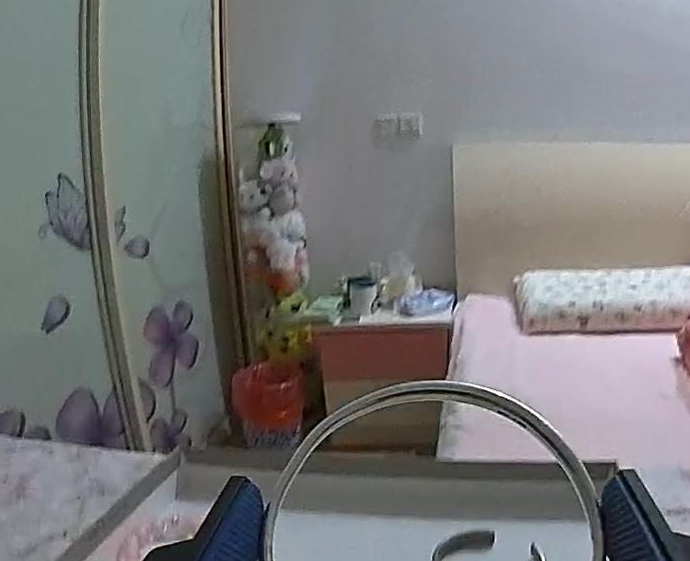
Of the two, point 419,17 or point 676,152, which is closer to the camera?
point 676,152

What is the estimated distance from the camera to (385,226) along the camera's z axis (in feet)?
7.510

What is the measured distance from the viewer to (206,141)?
7.286ft

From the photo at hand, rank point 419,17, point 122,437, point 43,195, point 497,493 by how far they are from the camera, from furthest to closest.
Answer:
point 419,17 → point 122,437 → point 43,195 → point 497,493

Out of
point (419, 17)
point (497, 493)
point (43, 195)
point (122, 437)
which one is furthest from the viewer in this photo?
point (419, 17)

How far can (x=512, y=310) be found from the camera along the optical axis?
1.956 meters

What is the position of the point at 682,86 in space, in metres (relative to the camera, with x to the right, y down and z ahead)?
(1.212, -0.745, 1.950)

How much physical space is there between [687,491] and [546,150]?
6.118 feet

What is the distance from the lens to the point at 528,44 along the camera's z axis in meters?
2.065

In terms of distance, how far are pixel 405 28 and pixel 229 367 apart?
1447 millimetres

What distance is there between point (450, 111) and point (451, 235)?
45.8 centimetres

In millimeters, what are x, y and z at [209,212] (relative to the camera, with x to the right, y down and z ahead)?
(-508, -256, 2257)

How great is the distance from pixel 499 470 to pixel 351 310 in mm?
1714

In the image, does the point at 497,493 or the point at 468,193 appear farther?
the point at 468,193

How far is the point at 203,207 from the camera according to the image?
2.206m

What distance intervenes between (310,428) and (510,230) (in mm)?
1004

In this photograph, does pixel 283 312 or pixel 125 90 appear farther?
pixel 283 312

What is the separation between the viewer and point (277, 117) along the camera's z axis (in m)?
2.203

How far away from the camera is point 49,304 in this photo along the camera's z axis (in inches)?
55.12

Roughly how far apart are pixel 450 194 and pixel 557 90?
55.2cm

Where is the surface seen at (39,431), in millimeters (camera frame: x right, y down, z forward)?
(-743, 341, 1317)

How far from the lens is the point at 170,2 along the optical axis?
75.14 inches

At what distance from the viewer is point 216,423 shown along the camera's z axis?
221.2 centimetres
